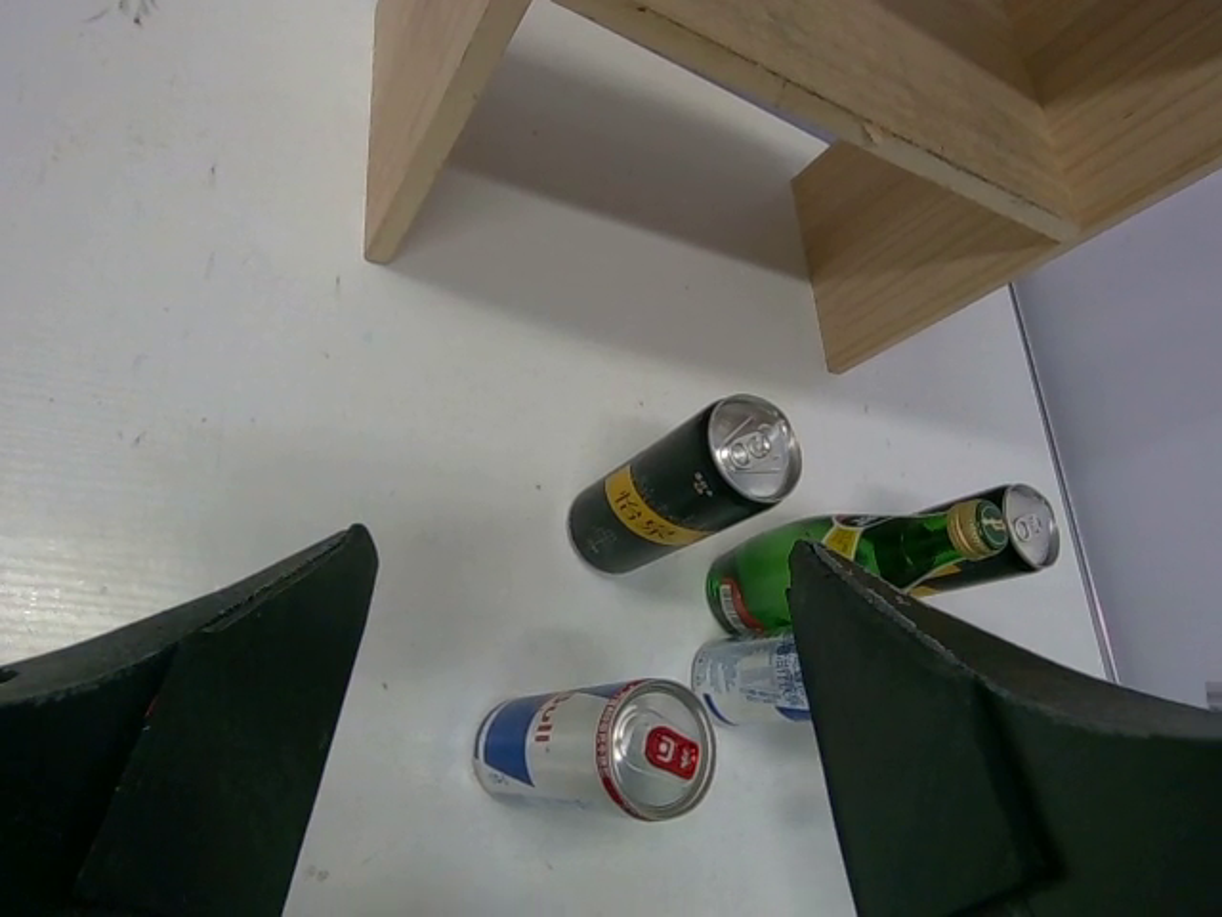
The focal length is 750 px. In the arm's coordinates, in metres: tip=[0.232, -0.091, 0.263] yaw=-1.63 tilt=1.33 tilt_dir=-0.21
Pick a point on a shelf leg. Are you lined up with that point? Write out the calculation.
Shelf leg: at (430, 115)
Where the gripper would land, going straight down: (310, 681)
Gap right in the image ≈ -0.012 m, after correcting for the viewing angle (in raw pixels, the point is right of the landing spot)
Gap up in the image ≈ 0.237 m
Image right, in the arm's axes = (cos(yaw), sin(yaw)) = (cos(-1.63), sin(-1.63)) = (-0.059, -0.998)
Image up, in the arm's axes = (-sin(yaw), cos(yaw)) = (0.998, -0.059)
Move = gap right * image right + gap up * image up = -0.012 * (-0.059, -0.998) + 0.237 * (0.998, -0.059) = (0.237, -0.002) m
New position = tip + move = (0.232, -0.091) + (0.237, -0.002) = (0.469, -0.093) m
Length of the move = sqrt(0.237^2 + (-0.002)^2) = 0.237 m
Lined up (within 0.02 m)? 0.237 >= 0.02, so no
